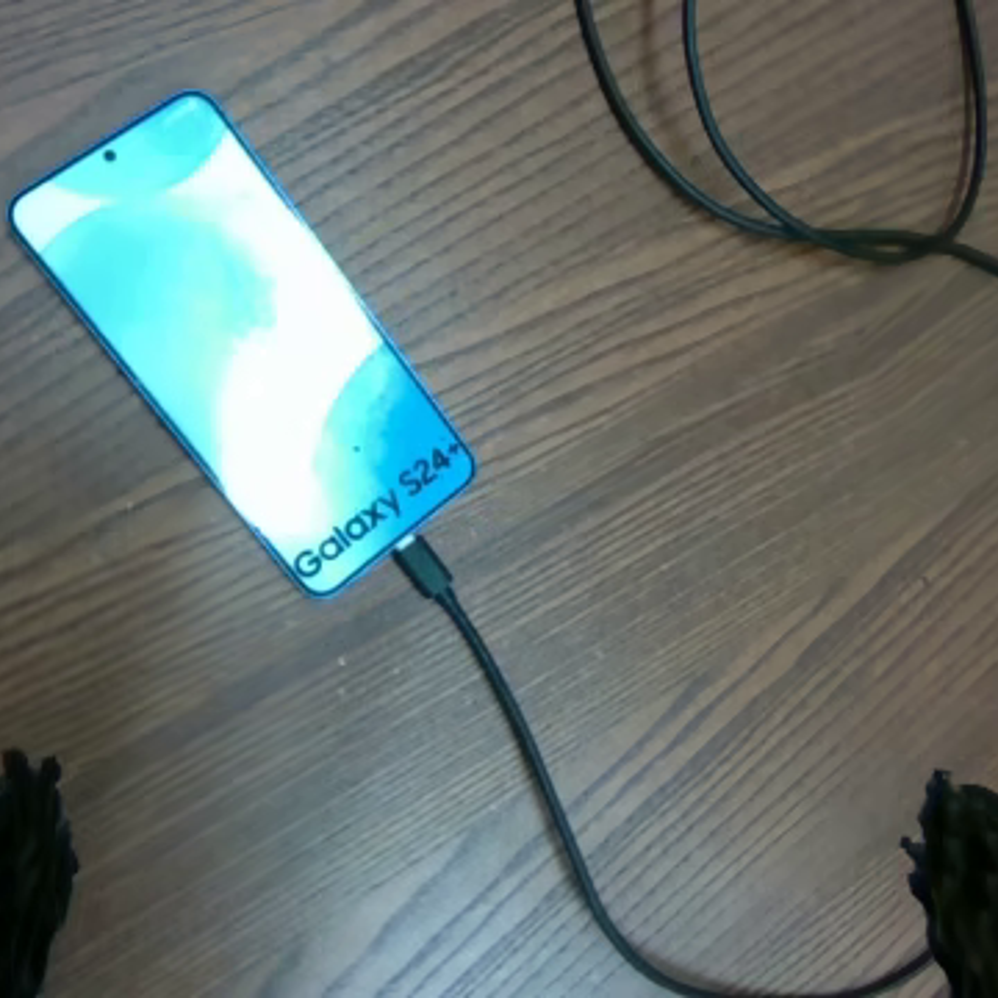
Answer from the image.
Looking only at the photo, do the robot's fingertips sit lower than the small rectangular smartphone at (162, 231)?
Yes.
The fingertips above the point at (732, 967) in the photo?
Yes.
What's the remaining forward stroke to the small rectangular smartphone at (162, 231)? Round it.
Approx. 0.22 m.
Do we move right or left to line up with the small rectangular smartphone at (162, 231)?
Left, I think.
